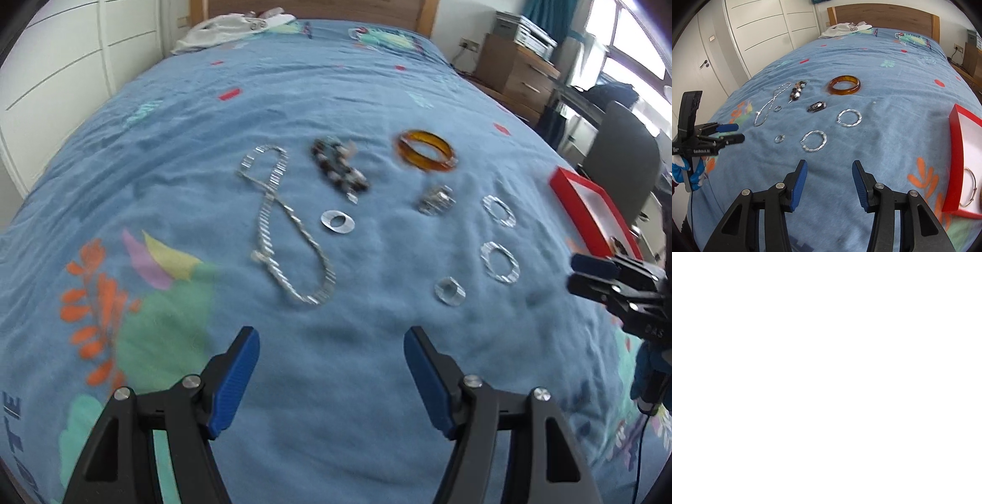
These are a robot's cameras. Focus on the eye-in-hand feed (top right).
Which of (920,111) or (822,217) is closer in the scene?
(822,217)

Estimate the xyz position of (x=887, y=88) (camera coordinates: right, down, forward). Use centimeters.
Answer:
(13.4, -10.3, 24.2)

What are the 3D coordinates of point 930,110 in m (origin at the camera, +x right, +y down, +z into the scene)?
(0.213, -0.047, 0.184)

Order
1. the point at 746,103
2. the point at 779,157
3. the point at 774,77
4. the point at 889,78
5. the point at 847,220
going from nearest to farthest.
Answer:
the point at 847,220, the point at 779,157, the point at 889,78, the point at 746,103, the point at 774,77

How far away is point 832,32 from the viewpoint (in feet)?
3.407

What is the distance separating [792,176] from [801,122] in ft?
0.491

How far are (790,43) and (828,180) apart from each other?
166.1 centimetres

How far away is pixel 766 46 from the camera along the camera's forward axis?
919 millimetres

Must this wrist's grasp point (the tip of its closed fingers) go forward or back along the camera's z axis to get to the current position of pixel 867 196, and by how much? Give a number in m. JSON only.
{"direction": "back", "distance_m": 0.061}

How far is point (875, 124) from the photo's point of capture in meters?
0.180

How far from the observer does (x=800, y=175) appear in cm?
8.9

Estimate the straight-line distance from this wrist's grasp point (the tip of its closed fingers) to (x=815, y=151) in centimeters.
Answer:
5.3

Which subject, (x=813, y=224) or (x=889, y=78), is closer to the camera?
(x=813, y=224)

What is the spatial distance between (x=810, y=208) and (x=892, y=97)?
9.68 inches

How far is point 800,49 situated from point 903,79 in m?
0.844

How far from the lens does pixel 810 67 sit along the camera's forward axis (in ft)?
1.261

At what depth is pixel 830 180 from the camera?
14.4cm

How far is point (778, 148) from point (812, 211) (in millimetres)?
123

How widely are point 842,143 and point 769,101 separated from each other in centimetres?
25.4

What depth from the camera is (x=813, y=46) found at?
0.735 m

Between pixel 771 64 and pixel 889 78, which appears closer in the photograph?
pixel 889 78

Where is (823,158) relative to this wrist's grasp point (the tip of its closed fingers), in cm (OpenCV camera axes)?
(-1.0, 0.0, 3.8)

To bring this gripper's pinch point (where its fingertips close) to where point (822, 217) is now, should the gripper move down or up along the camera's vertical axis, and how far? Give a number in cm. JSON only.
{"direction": "down", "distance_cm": 6.7}

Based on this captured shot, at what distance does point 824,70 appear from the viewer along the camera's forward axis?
0.348m

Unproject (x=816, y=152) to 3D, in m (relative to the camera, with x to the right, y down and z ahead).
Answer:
(-0.020, 0.030, 0.175)

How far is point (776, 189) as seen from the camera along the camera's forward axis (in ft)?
0.224

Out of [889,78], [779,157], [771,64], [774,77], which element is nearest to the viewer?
[779,157]
